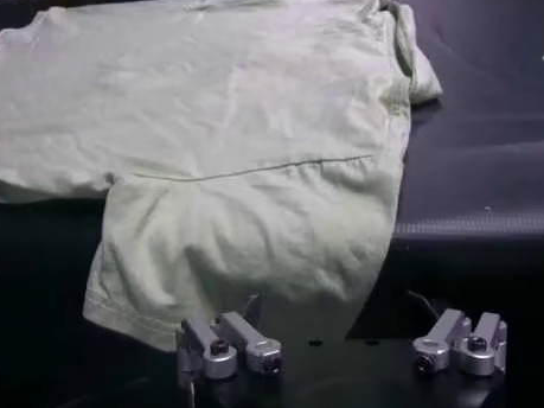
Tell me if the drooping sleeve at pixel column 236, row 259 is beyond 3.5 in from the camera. Yes.
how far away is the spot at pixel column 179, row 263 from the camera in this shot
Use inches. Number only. 9.0
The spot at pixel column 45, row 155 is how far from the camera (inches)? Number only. 12.7
